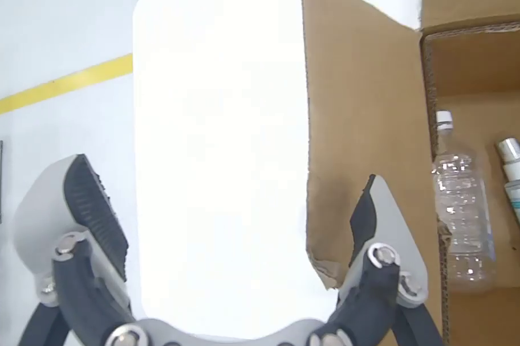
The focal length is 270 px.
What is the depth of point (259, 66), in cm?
34.7
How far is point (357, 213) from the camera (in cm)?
11.1
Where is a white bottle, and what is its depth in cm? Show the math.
Pixel: (460, 200)
Opposite edges: (447, 111), (474, 291)
Apparent size = sqrt((474 - 447)^2 + (291 - 111)^2) = 182 px
True size: about 19.1 cm
Depth = focal length * true size / apparent size = 270 * 19.1 / 182 = 28.3 cm
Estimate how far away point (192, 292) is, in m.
0.384
